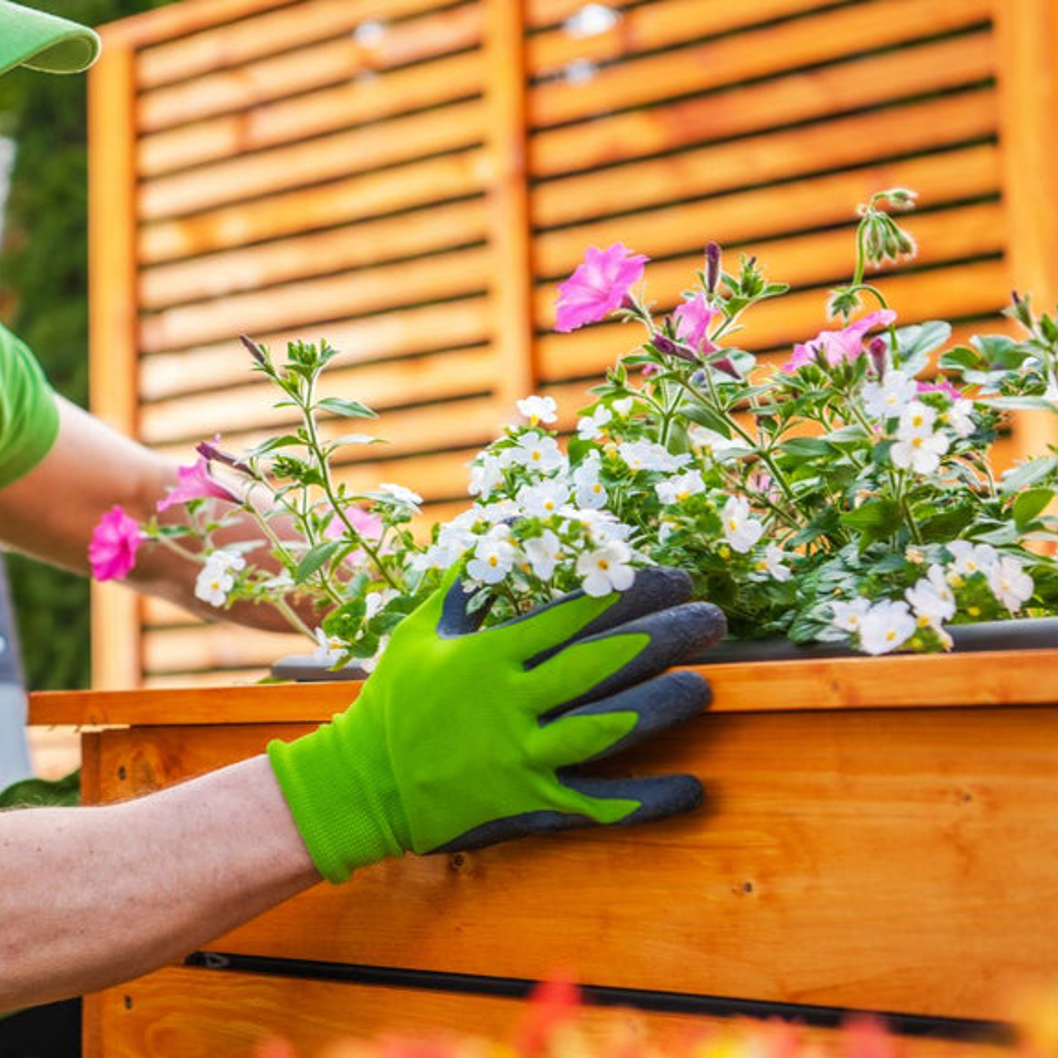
> Wider than 21 centimeters? I mean the green gardening glove at (503,727). Return a boolean.
false
